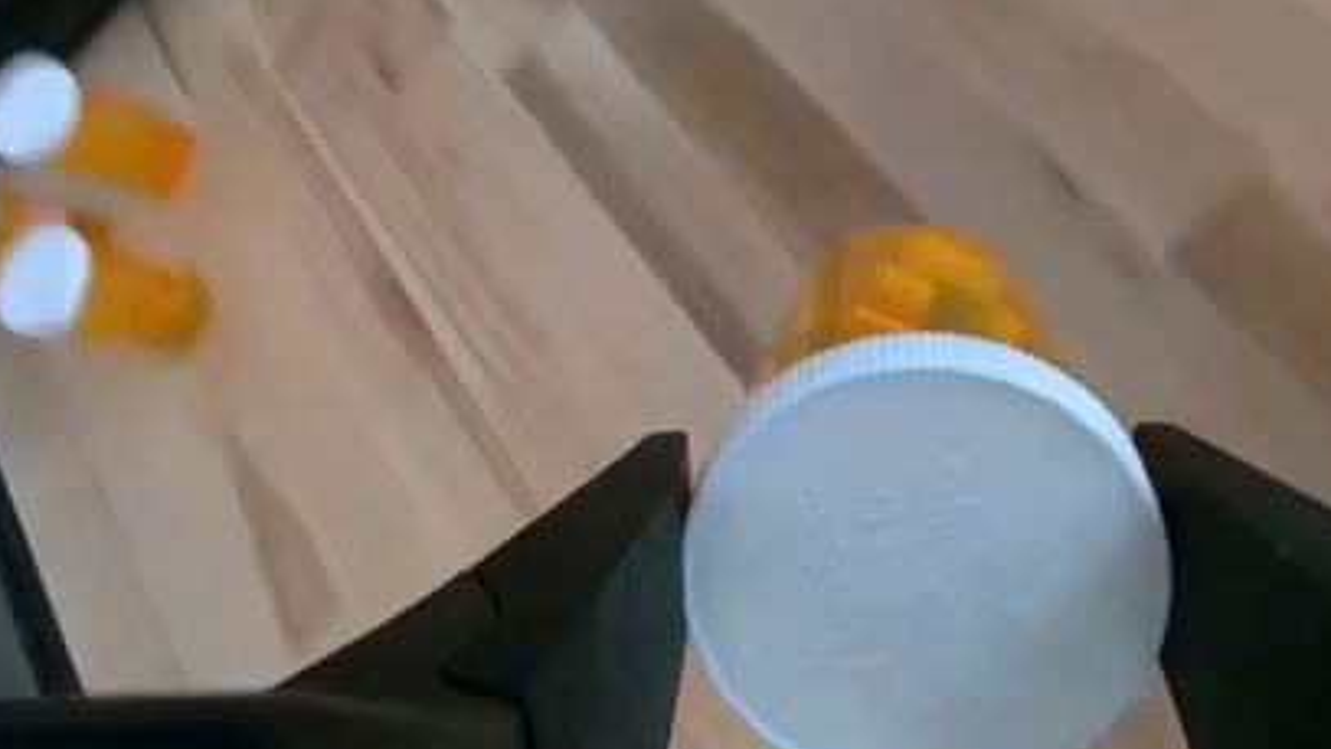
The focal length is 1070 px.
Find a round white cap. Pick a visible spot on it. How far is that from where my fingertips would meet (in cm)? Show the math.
Where the fingertips would meet: at (926, 474), depth ≈ 10.9 cm
Round white cap: at (31, 96), depth ≈ 45.3 cm
Ahead = object depth − fingertip depth = 45.3 − 10.9 = 34.4 cm
Right of the fingertips ≈ -35.1 cm
Down from the fingertips ≈ -10.2 cm
Straight-line distance = √(ahead² + right² + down²) = √(34.4² + (-35.1)² + (-10.2)²) = 50.2 cm
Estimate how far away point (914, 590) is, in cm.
9.3
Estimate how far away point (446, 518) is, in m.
0.405
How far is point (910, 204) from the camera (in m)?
0.366
